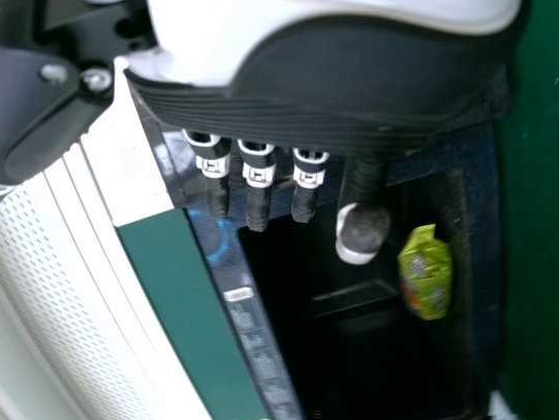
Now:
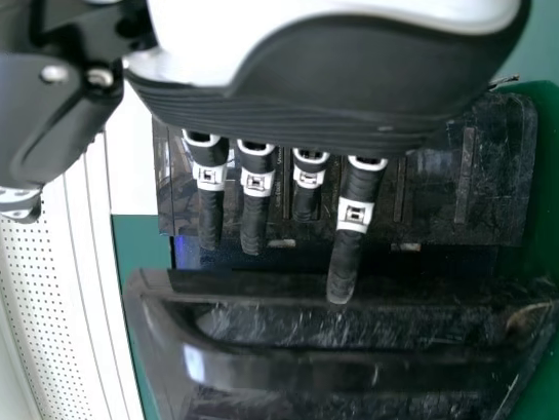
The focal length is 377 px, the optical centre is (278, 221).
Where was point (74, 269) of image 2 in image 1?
[95, 288]
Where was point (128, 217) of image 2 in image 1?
[134, 224]
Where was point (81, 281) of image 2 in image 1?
[105, 298]
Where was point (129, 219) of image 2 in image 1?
[136, 226]
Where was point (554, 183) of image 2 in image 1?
[525, 52]
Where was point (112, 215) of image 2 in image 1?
[116, 226]
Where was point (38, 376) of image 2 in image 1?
[93, 404]
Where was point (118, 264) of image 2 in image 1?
[136, 269]
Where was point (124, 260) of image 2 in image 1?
[140, 263]
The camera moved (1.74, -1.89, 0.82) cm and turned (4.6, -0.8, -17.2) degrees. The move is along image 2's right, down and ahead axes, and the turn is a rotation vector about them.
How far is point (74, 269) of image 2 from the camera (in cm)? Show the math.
In image 1: (95, 288)
Lens distortion: too large to triangulate
Estimated depth ≈ 62.6 cm
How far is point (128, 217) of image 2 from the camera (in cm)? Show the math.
In image 1: (134, 224)
Lens distortion: too large to triangulate
Estimated depth ≈ 61.3 cm
